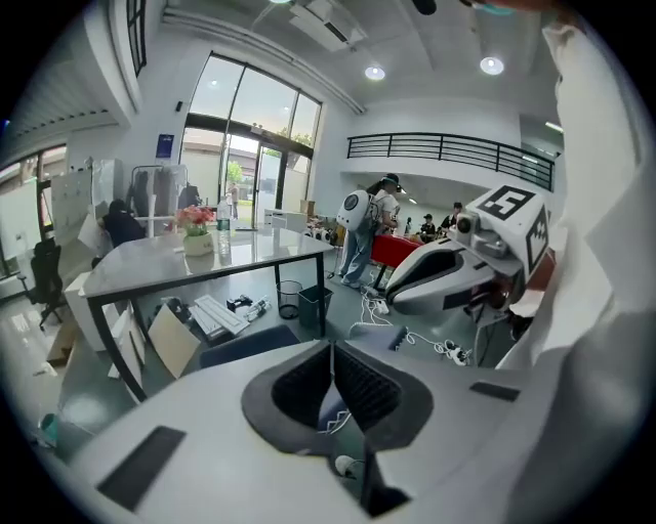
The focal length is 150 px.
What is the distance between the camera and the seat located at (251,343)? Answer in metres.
0.542
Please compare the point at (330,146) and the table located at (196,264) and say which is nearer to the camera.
table located at (196,264)
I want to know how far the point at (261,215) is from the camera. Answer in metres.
3.991
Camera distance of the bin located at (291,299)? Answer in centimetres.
145.4
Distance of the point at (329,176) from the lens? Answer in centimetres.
473.7
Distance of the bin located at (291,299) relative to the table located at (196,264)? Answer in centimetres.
107.0
